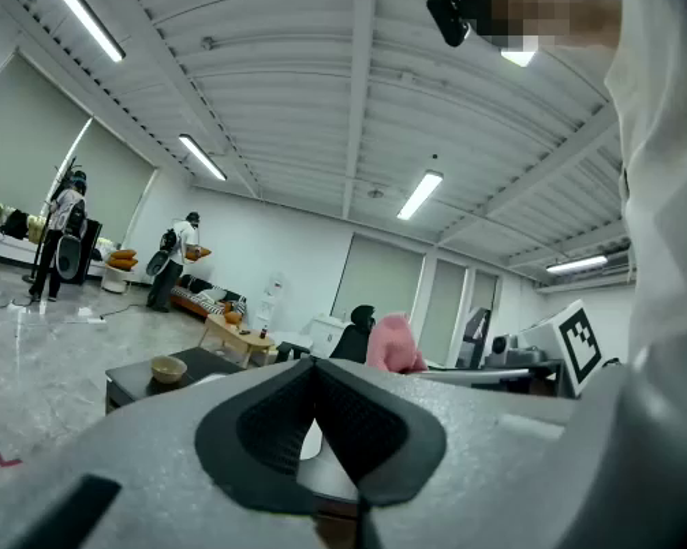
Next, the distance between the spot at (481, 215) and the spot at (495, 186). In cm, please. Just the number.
54.3
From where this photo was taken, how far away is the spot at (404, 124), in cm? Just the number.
169.1
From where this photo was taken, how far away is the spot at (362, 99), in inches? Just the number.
53.5
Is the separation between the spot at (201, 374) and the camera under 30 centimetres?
No
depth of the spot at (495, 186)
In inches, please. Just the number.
84.1
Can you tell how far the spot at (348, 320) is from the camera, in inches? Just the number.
154.8
